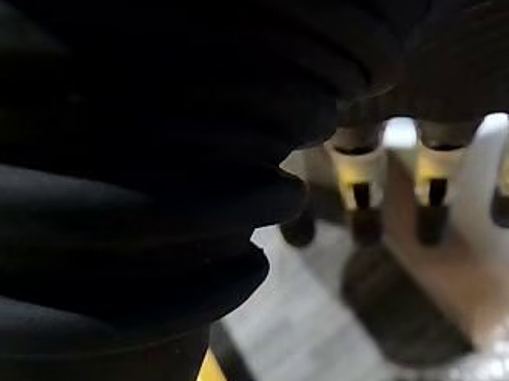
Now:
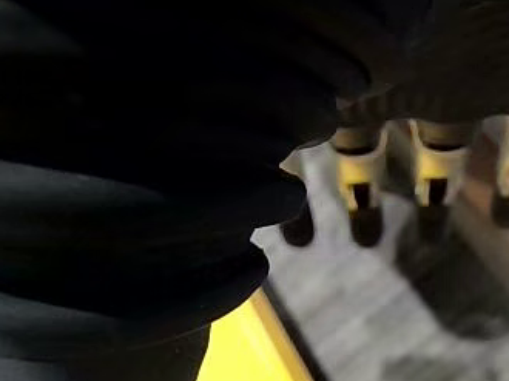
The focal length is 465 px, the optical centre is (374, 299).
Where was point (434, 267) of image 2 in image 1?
[377, 298]
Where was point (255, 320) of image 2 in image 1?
hidden
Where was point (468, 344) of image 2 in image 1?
[410, 373]
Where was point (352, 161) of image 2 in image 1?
on the gripper
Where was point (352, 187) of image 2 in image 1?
on the gripper
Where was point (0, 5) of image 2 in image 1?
on the gripper
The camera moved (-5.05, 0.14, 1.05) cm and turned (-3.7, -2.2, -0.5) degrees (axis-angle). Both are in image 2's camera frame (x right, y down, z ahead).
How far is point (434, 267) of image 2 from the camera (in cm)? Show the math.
Same point in image 1: (377, 298)
Lens distortion: small
With the camera's turn undone = (377, 298) rotated by (3.7, 2.2, 0.5) degrees = (395, 268)
Shift in x = 395 - 434 = -39 px
Pixels from centre = 395 - 374 = 21 px
Depth = (focal length * move right - pixels from centre * move ahead) / shift = (465 * (-5.05) - 21 * 1.05) / (-39) = (-2348.25 - 22.05) / (-39) = -2370.3 / (-39) = 60.8 cm
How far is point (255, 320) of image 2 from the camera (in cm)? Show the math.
Same point in image 1: hidden, so can't triangulate
Depth ≈ 44.5 cm
